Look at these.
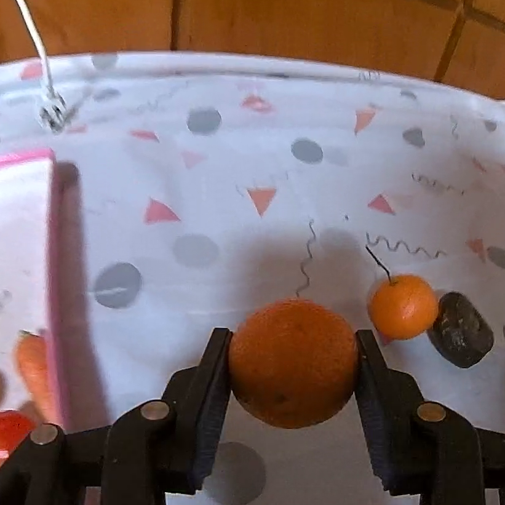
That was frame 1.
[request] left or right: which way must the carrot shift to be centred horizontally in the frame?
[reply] right
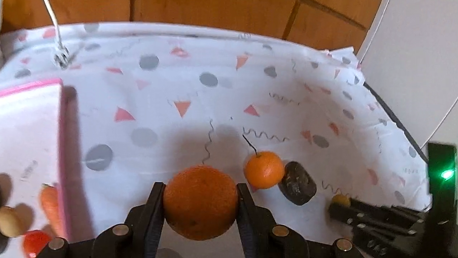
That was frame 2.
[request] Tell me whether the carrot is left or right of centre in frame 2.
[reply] left
